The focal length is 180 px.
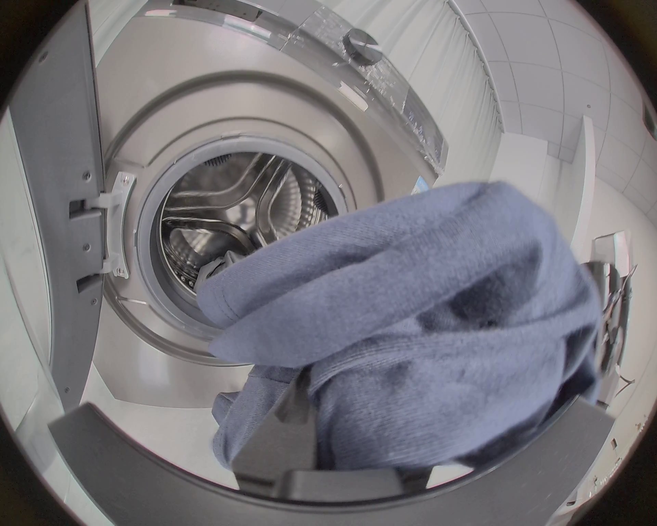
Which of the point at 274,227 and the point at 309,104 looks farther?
the point at 274,227

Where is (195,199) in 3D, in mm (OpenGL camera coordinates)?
(-341, 162, -375)

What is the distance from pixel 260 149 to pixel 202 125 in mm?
72

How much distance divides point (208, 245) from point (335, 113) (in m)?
0.45

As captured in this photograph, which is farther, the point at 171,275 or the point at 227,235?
the point at 227,235

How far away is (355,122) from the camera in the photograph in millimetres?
200

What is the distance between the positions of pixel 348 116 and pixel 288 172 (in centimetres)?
32.8

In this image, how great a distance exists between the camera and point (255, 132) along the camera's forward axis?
0.534ft

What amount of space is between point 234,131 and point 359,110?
16.2cm

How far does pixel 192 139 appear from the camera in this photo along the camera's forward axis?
5.33 inches

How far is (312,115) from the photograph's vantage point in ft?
0.59

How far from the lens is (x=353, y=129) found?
0.21 m

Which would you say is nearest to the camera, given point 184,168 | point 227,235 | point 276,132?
point 184,168

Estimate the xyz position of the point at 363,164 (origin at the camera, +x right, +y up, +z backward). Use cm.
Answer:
(5.3, 14.8, -24.4)

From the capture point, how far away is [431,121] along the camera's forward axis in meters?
0.26

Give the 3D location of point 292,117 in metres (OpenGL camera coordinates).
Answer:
(-0.043, 0.174, -0.173)

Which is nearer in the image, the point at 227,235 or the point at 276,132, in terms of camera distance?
the point at 276,132

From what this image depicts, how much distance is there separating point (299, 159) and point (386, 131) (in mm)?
146

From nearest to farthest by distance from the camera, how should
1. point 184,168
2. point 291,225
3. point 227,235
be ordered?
point 184,168 < point 227,235 < point 291,225

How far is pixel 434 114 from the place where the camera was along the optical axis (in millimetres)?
264

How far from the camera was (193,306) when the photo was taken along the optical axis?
261mm

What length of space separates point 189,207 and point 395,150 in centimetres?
48.8

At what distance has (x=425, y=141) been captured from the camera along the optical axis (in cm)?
25.8
